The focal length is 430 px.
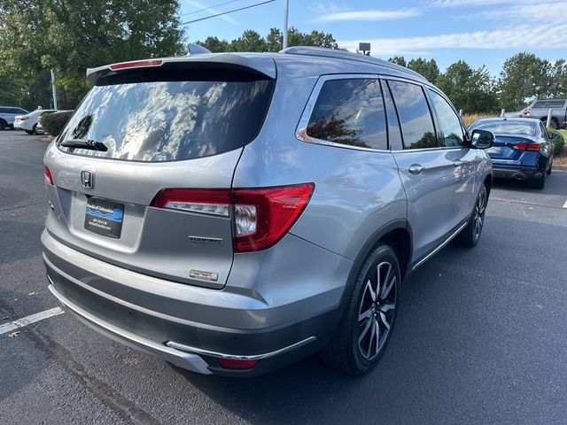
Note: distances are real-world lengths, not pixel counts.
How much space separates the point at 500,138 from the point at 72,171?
359 inches

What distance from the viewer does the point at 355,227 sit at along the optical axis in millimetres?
2365

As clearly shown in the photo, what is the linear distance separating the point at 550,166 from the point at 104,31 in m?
15.0

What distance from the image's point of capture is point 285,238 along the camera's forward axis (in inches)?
78.2

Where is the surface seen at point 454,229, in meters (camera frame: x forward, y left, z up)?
(4.37, -1.73, -0.17)

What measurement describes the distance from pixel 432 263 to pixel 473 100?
240 feet

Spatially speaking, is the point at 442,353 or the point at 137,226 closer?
the point at 137,226

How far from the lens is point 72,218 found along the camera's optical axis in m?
2.55

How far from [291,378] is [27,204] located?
6.03m

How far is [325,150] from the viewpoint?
7.41ft

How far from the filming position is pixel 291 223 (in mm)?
2004

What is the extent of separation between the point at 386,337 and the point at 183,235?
67.1 inches

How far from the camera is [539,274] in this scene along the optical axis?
4605 millimetres

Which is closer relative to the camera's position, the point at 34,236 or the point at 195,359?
the point at 195,359

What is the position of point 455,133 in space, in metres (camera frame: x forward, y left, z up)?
(4.37, -1.74, 0.80)

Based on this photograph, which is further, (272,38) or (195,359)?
(272,38)

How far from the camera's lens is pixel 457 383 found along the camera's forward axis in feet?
8.97

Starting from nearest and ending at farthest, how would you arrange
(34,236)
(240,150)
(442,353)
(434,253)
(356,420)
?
(240,150) < (356,420) < (442,353) < (434,253) < (34,236)

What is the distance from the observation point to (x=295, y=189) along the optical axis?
202cm

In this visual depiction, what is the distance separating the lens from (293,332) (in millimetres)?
2074

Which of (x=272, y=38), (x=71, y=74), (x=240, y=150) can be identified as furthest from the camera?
(x=272, y=38)

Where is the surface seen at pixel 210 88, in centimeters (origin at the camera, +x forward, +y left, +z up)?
(219, 37, 62)

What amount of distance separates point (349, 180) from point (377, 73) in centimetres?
104
